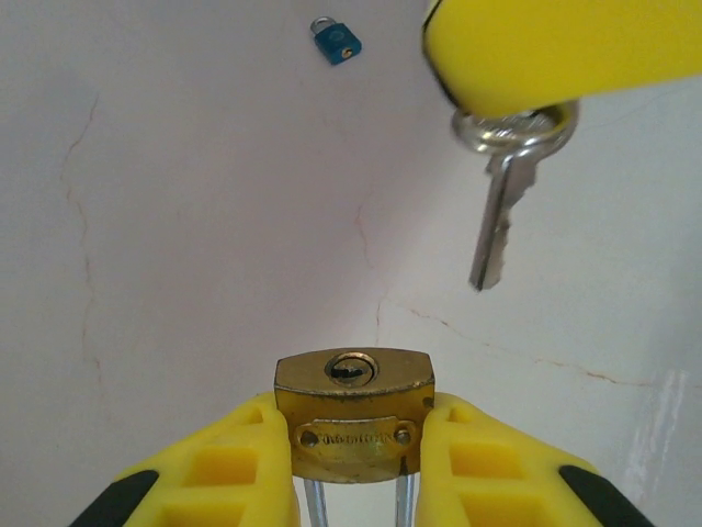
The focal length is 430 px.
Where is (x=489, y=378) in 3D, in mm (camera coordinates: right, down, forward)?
(67, 56, 209)

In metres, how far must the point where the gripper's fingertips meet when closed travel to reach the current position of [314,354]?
0.018

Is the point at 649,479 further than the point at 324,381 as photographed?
Yes

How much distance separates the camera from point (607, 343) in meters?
0.210

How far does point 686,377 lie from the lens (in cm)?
20.0

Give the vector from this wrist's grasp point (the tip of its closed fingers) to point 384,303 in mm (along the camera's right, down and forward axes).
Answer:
(16, -13, 136)

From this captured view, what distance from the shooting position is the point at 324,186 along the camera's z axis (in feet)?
0.860

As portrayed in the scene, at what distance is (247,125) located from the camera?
0.942 ft

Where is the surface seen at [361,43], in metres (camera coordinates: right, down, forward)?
(0.007, -0.151, 0.295)

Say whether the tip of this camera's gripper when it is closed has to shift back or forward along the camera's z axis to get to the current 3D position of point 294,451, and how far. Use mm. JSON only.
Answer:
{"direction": "back", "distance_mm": 24}

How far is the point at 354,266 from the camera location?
0.240 m

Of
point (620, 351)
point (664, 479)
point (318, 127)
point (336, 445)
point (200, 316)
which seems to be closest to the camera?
point (336, 445)

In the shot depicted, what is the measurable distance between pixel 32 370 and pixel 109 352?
0.146 feet

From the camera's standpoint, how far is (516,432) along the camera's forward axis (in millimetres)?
74

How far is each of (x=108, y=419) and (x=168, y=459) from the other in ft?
0.621

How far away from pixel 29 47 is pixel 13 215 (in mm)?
160

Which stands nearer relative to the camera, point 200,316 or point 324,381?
point 324,381

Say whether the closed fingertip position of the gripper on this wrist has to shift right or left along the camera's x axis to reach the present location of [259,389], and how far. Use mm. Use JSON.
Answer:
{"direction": "left", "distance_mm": 48}

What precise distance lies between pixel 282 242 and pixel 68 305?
0.130 meters

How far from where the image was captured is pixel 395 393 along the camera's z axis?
82 millimetres

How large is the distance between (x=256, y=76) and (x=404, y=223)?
0.157 metres

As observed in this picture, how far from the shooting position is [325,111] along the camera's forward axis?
284 millimetres

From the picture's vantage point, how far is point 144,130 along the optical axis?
0.296m

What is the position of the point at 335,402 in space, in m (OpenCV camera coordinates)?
(-0.003, 0.026, 0.082)

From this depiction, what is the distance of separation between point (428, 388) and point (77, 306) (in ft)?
0.787

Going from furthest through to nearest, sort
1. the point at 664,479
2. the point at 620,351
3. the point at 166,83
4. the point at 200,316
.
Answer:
the point at 166,83
the point at 200,316
the point at 620,351
the point at 664,479
